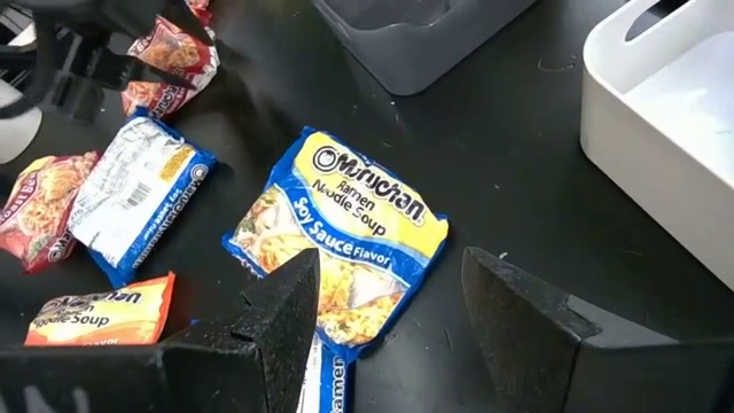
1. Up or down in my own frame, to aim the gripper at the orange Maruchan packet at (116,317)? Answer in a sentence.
Shift down.
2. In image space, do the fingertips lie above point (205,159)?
No.
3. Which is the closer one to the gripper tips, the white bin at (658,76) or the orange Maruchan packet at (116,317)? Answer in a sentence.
Go with the white bin.
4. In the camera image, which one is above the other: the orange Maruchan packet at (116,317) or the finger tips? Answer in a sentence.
In the camera image, the finger tips are above the orange Maruchan packet at (116,317).
